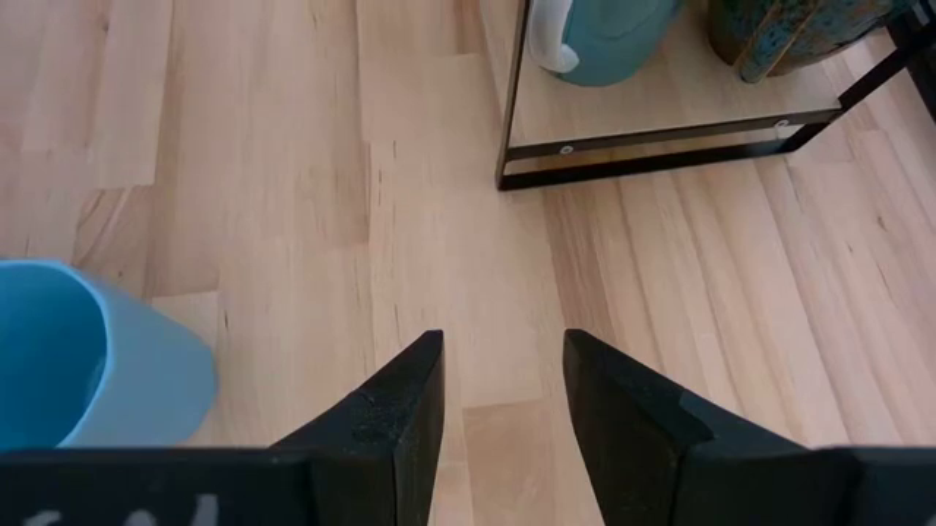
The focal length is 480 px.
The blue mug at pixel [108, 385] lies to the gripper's left.
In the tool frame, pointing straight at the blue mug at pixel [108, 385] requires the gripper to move down.
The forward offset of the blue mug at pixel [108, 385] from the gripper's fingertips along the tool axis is 5.4 cm.
